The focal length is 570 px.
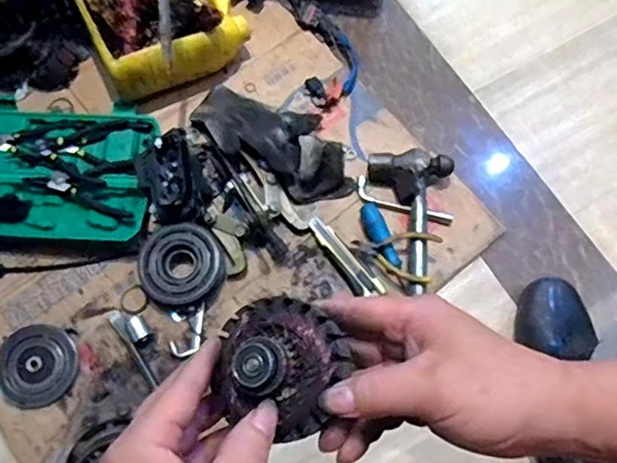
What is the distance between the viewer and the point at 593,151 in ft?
2.886

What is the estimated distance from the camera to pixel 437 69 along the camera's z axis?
0.923m

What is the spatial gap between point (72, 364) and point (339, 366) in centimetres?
56.9

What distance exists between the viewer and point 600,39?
0.947 m

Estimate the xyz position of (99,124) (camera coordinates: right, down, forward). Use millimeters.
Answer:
(-314, -161, 860)

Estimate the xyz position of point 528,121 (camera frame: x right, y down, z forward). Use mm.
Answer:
(343, -171, 892)

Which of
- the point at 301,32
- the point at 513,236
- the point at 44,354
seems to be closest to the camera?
the point at 44,354

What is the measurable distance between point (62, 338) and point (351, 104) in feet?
1.767

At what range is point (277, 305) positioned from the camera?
12.92 inches

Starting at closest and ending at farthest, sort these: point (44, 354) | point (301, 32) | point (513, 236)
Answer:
point (44, 354)
point (513, 236)
point (301, 32)

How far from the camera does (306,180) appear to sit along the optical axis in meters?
0.807

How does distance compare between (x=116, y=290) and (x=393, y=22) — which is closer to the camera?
(x=116, y=290)

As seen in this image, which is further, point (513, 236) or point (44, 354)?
point (513, 236)

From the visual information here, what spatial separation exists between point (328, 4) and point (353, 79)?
161 millimetres

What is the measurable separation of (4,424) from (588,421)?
71.7 centimetres

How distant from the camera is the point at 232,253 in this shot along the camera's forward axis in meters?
0.792

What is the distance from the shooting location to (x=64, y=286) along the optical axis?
798 millimetres

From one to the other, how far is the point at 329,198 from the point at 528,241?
29.5 cm

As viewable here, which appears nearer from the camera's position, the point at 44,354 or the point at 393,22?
the point at 44,354

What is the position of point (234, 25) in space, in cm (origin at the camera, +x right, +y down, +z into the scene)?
(-11.2, -31.0, 85.8)

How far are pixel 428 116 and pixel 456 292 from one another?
0.284 m

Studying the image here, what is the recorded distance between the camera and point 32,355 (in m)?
0.751

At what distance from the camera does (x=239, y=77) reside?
2.994 ft
